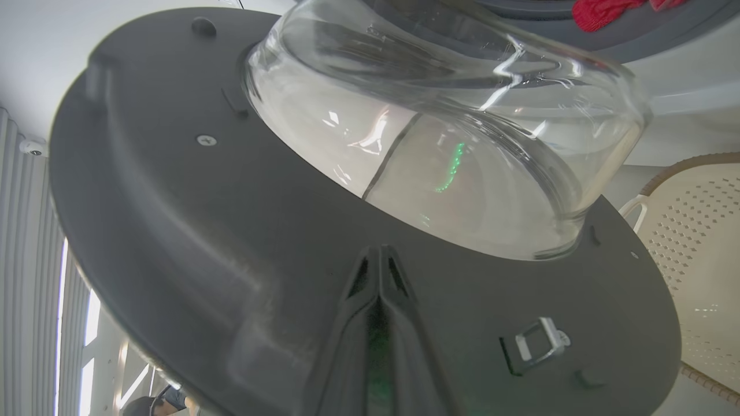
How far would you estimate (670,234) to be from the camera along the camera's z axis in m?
0.33

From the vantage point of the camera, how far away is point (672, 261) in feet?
1.10

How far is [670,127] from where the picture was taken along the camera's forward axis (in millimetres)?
306

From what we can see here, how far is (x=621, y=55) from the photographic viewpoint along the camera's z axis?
25.3cm

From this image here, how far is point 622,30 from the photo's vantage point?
0.827ft

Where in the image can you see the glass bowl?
(451, 133)

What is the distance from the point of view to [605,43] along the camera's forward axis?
0.875ft

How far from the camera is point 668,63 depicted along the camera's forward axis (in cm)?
22.3

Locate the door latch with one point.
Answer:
(537, 343)

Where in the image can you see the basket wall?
(693, 243)

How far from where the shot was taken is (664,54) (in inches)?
8.49
